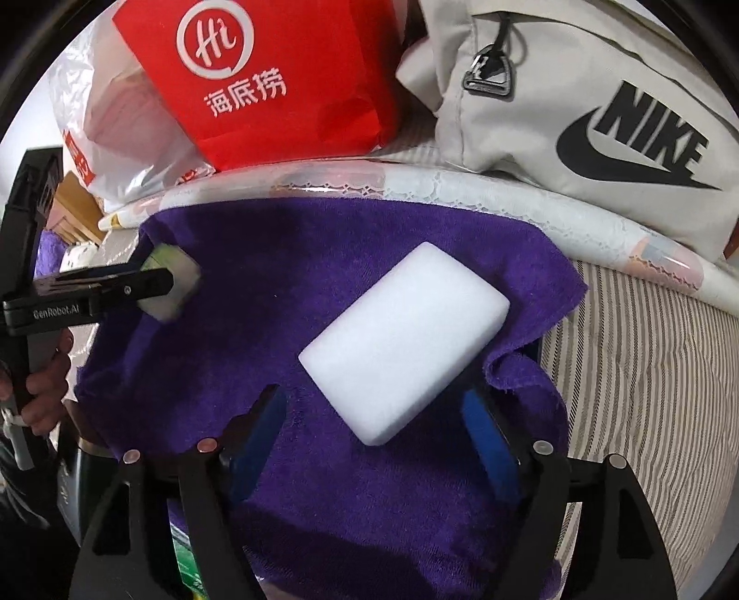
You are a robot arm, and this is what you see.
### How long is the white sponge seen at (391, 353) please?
8.0 centimetres.

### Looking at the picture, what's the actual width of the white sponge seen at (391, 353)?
5.1 centimetres.

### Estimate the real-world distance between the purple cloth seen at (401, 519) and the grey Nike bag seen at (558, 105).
23.5 centimetres.

